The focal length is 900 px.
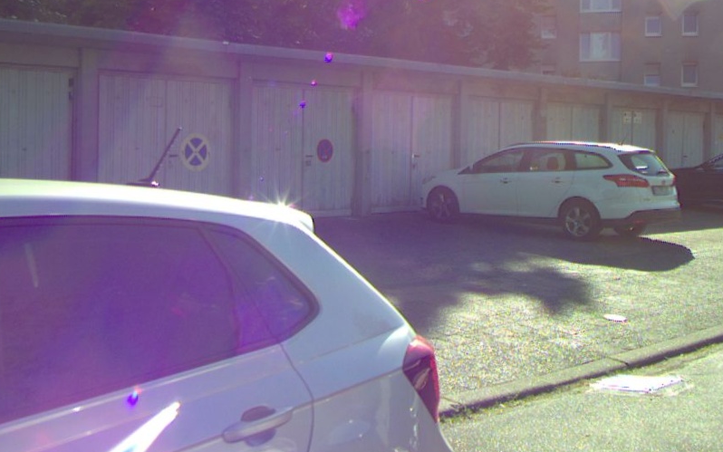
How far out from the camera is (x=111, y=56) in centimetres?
1254

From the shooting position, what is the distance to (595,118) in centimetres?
2218

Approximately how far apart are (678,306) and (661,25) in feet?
146

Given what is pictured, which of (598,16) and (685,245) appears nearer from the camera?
(685,245)

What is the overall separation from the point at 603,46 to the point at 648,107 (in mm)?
33862

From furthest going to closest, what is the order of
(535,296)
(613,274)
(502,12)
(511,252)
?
(502,12), (511,252), (613,274), (535,296)

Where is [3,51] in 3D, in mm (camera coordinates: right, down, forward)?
(-4753, -2220, 11379)

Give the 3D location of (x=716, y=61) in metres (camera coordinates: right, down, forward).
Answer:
(18.72, -8.56, 49.61)

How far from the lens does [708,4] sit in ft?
162

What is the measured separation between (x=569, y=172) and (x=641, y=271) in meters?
3.70

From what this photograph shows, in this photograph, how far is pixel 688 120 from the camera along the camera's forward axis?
25521 mm

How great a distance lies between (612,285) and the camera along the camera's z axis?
32.9 feet

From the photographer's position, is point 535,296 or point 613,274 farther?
point 613,274

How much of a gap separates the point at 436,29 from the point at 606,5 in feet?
70.1

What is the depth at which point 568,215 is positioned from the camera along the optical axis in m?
14.6

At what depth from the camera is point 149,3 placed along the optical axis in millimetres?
24353

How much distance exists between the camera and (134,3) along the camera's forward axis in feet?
77.9

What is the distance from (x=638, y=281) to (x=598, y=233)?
13.5 feet

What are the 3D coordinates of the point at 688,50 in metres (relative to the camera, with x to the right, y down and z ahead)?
(17.39, -9.18, 49.84)

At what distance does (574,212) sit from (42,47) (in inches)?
331

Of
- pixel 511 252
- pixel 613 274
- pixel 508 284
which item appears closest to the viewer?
pixel 508 284

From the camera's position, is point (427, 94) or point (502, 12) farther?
point (502, 12)

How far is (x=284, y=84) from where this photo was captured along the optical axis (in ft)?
49.5
